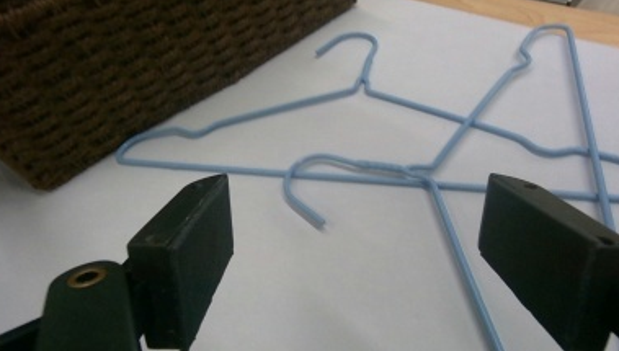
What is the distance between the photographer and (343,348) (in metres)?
0.18

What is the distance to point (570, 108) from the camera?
0.843 feet

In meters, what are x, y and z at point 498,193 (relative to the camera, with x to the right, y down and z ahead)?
(0.050, 0.005, 0.091)

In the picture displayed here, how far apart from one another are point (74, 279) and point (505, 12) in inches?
18.39

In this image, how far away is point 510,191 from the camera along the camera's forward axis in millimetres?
87

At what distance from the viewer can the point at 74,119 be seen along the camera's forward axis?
28.0cm

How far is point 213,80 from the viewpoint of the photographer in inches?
13.29

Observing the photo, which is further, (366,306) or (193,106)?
(193,106)

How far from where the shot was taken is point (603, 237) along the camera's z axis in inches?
2.54

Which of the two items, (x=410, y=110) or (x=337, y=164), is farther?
(x=410, y=110)

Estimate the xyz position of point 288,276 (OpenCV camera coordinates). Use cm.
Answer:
(-1.2, 6.0, 21.0)

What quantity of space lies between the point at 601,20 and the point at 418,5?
18.5cm

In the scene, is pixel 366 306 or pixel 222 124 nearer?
pixel 366 306

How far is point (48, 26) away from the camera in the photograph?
243mm

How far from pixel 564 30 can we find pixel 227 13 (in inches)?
11.86

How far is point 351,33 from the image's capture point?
37.3 cm

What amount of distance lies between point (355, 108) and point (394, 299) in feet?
0.54
